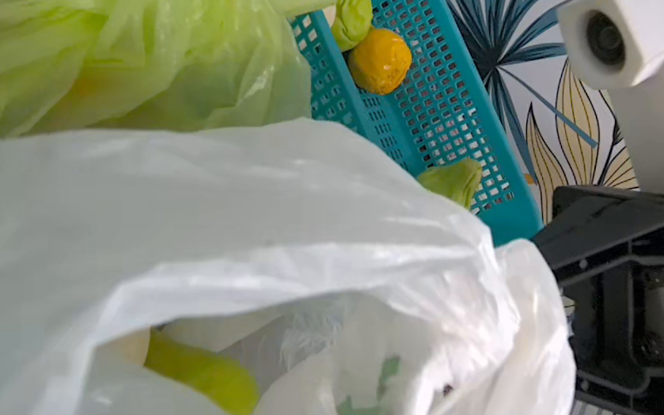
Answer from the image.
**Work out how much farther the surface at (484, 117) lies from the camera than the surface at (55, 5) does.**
about 13.4 inches

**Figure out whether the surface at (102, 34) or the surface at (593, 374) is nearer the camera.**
the surface at (593, 374)

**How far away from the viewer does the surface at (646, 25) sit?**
about 6.0 inches

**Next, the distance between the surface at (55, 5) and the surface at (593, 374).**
about 9.5 inches

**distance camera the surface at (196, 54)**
about 10.1 inches

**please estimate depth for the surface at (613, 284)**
about 6.6 inches

